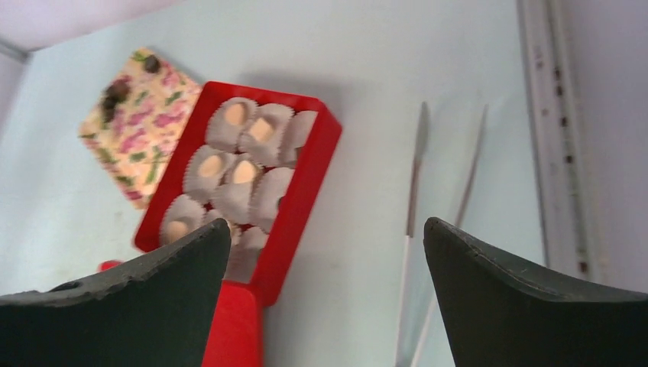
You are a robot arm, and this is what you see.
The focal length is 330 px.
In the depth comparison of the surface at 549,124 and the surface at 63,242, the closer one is the surface at 549,124.
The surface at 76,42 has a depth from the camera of 78 cm.
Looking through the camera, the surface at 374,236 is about 37 cm away.
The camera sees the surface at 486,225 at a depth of 33 cm.
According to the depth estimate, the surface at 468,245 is 10 cm from the camera.
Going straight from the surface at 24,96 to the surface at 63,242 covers 47 cm.
